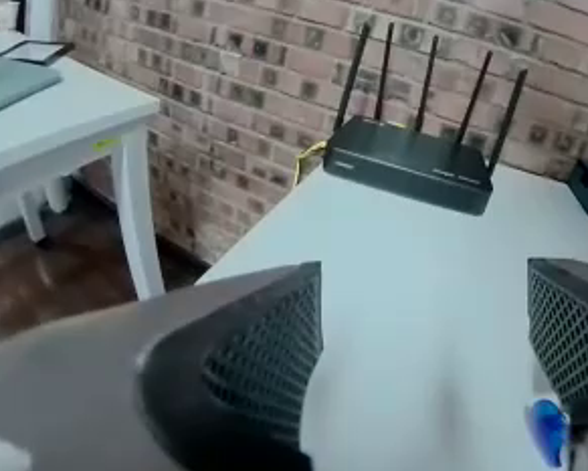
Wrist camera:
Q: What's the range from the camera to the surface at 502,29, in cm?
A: 37.9 cm
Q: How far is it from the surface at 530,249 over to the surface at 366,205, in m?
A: 0.225 m
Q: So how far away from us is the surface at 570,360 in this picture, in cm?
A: 6.2 cm
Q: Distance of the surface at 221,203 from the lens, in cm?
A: 100.0 cm
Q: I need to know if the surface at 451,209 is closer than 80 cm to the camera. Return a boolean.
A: true
